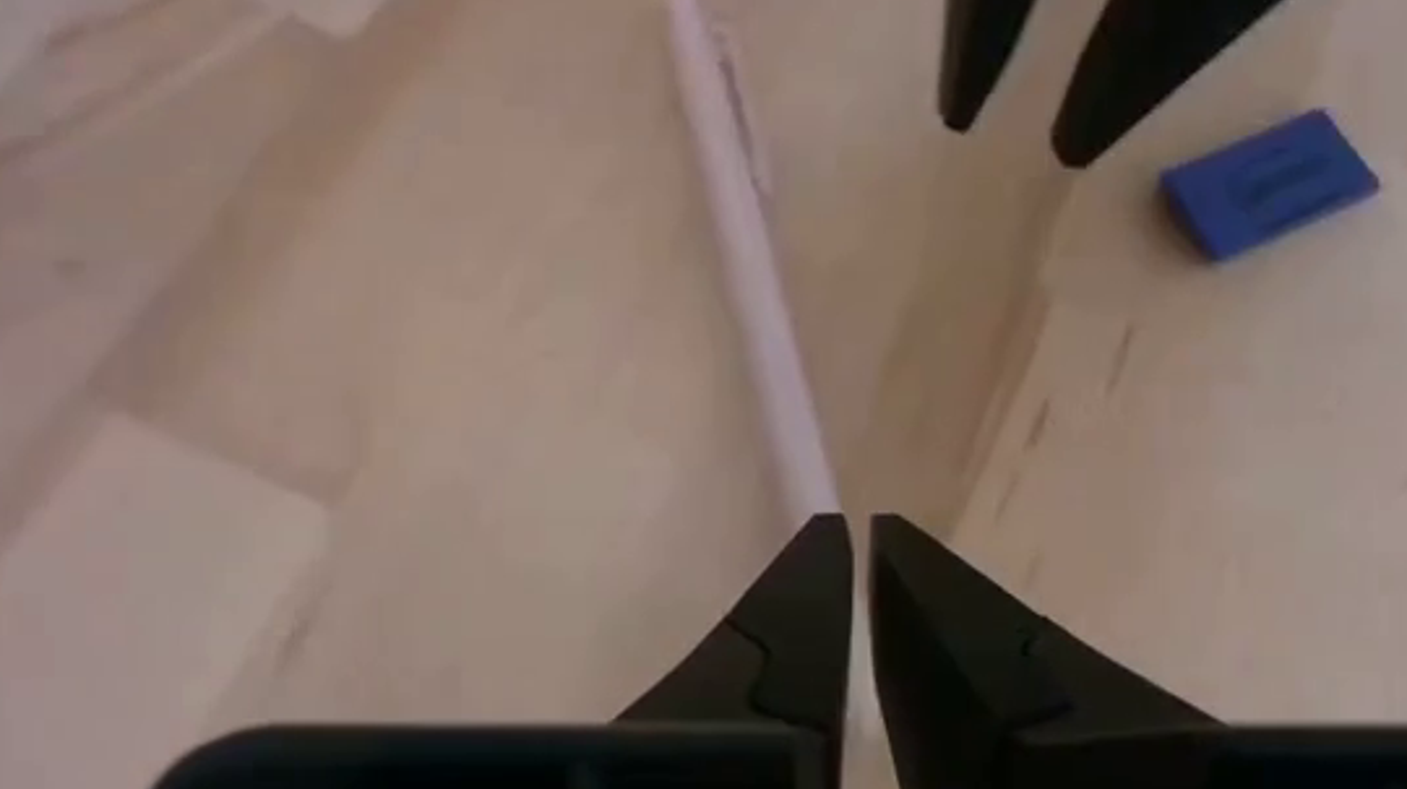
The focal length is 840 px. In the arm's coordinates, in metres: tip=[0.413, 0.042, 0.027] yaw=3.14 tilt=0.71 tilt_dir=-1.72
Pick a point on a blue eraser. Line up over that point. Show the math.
Blue eraser: at (1291, 175)
Where the gripper would land: (828, 584)
Gap right in the image ≈ 0.096 m
Gap up in the image ≈ 0.084 m
Image right, in the arm's axes = (cos(yaw), sin(yaw)) = (cos(3.14), sin(3.14)) = (-1.000, 0.002)
Image up, in the arm's axes = (-sin(yaw), cos(yaw)) = (-0.002, -1.000)
Move = gap right × image right + gap up × image up = 0.096 × (-1.000, 0.002) + 0.084 × (-0.002, -1.000) = (-0.096, -0.084) m
Goal = tip + move = (0.413, 0.042) + (-0.096, -0.084) = (0.317, -0.042) m
Distance to move = √((-0.096)² + (-0.084)²) = 0.128 m
Already lined up (within 0.02 m)? 0.128 ≥ 0.02, so no
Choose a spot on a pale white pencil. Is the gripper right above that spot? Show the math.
Pale white pencil: at (717, 110)
Where the gripper would land: (828, 584)
Gap right in the image ≈ -0.022 m
Gap up in the image ≈ 0.092 m
Image right, in the arm's axes = (cos(yaw), sin(yaw)) = (cos(3.14), sin(3.14)) = (-1.000, 0.002)
Image up, in the arm's axes = (-sin(yaw), cos(yaw)) = (-0.002, -1.000)
Move = gap right × image right + gap up × image up = -0.022 × (-1.000, 0.002) + 0.092 × (-0.002, -1.000) = (0.022, -0.092) m
Goal = tip + move = (0.413, 0.042) + (0.022, -0.092) = (0.435, -0.050) m
Distance to move = √(0.022² + (-0.092)²) = 0.095 m
Lined up (within 0.02 m)? 0.095 ≥ 0.02, so no
